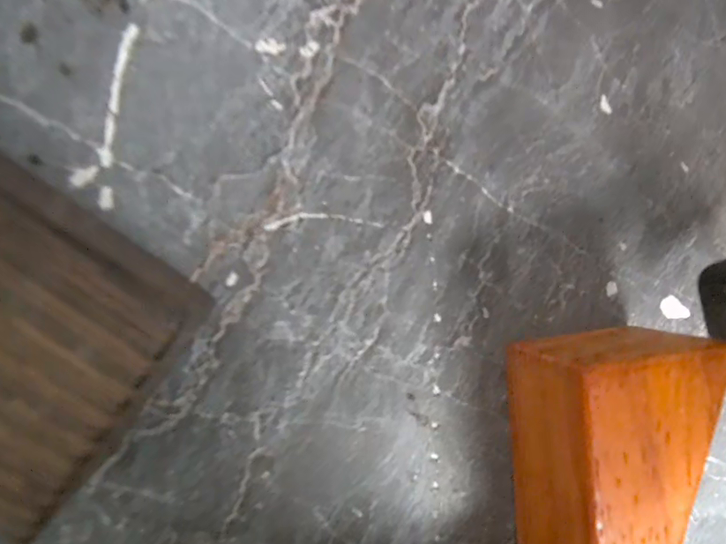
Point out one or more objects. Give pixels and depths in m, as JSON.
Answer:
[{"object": "orange wedge", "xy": [603, 481], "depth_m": 0.064}, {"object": "bench", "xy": [321, 113], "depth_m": 0.092}]

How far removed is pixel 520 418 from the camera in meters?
0.089

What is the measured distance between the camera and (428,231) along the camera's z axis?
9.4 cm

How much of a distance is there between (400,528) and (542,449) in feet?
0.091

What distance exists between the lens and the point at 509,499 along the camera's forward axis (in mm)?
95

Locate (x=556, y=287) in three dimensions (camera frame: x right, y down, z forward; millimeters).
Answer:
(33, 2, 96)

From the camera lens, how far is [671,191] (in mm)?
99

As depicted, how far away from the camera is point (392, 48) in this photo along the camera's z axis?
0.093 meters

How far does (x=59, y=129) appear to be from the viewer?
8.9 cm

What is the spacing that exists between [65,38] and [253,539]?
0.066 m

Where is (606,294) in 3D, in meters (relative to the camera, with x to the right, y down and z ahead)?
(0.043, 0.003, 0.098)

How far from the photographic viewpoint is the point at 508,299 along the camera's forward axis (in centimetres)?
9.5

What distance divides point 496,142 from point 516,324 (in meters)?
0.028

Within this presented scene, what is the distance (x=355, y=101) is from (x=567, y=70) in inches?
1.40

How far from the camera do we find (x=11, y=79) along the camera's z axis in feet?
0.289
